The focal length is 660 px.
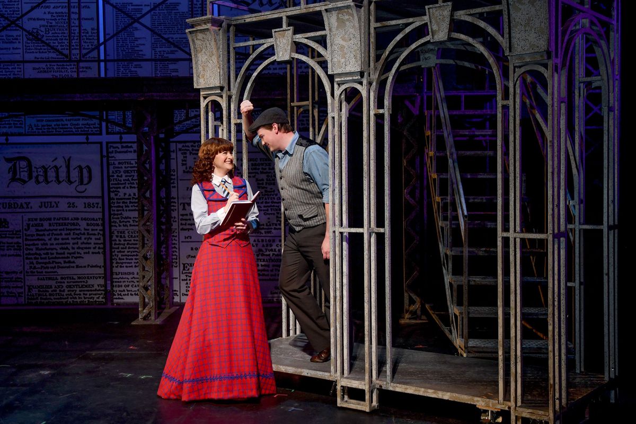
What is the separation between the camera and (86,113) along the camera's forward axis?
32.3 ft

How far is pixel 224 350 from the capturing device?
4750 mm

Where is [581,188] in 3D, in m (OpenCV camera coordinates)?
(1.94, -0.17, 4.84)

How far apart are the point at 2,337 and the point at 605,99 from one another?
692 cm

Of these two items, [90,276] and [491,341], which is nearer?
[491,341]

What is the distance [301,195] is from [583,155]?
2.08 meters

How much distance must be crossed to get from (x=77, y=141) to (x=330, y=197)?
6303 mm

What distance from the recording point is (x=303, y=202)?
199 inches

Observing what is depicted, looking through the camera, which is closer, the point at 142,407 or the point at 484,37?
the point at 142,407

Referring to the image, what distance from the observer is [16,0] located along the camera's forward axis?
9.71 meters

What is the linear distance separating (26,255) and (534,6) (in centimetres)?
831

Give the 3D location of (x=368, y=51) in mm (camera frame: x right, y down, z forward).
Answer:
(344, -1102, 4512)

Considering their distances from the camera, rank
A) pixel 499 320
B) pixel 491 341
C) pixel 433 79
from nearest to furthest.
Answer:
pixel 499 320
pixel 491 341
pixel 433 79

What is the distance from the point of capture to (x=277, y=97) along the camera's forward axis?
322 inches

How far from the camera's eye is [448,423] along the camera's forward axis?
14.5 ft

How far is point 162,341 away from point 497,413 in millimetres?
4196

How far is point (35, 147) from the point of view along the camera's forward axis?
9.75 metres

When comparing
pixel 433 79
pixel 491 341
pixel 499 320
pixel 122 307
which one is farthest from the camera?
pixel 122 307

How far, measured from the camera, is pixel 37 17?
31.9 ft

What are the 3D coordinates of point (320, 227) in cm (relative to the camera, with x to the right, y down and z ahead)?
(2, 12, 506)

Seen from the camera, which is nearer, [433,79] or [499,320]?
[499,320]

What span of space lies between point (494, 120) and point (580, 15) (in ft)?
15.6

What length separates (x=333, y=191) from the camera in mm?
4672
